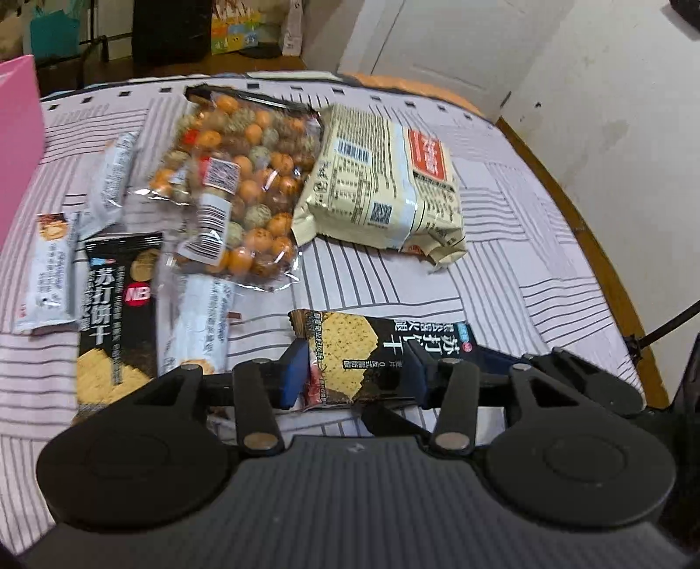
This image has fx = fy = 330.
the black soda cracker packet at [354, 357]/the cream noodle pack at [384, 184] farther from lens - The cream noodle pack.
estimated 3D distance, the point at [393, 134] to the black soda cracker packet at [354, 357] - 21.5 cm.
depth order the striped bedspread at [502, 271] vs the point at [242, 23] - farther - The point at [242, 23].
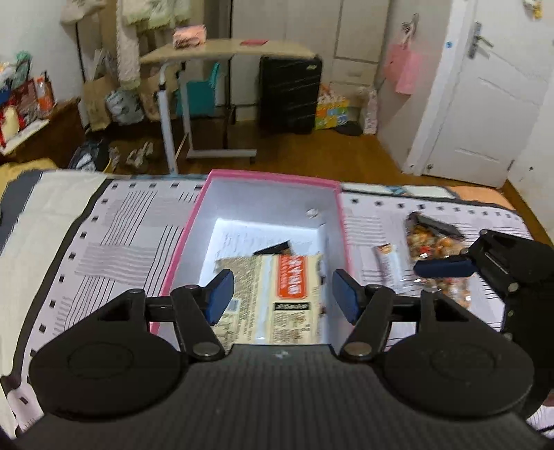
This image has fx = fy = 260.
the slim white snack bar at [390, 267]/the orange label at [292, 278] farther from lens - The slim white snack bar.
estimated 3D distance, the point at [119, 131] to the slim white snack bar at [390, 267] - 172.6 cm.
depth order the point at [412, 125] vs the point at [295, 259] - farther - The point at [412, 125].
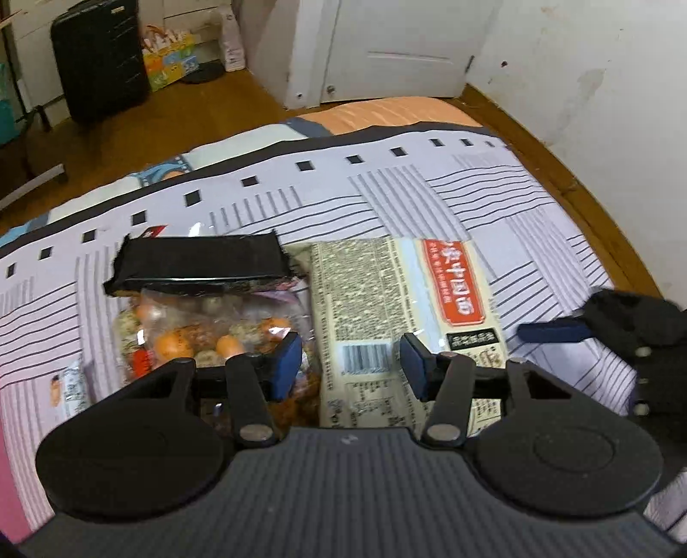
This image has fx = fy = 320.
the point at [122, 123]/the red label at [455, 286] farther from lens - The point at [122, 123].
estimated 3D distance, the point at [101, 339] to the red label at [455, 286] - 25.8 cm.
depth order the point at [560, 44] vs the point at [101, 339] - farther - The point at [560, 44].
